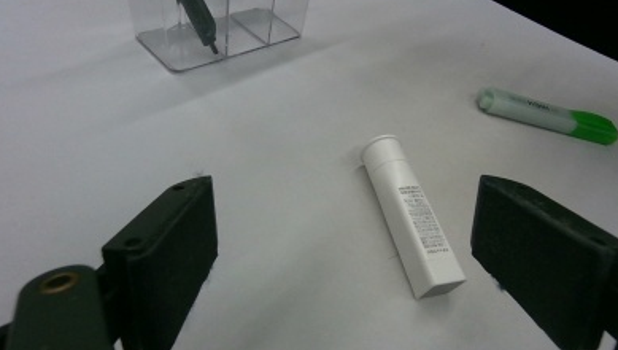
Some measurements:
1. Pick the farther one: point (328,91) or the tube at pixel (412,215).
It would be point (328,91).
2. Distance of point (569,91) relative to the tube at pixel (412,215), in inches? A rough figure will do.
Roughly 12 inches in a straight line.
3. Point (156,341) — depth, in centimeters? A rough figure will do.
Maybe 7 centimeters.
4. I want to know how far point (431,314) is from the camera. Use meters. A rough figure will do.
I'd estimate 0.16 meters.
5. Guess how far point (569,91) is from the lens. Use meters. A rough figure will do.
Its depth is about 0.35 meters.
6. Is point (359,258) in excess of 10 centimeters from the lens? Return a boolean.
True
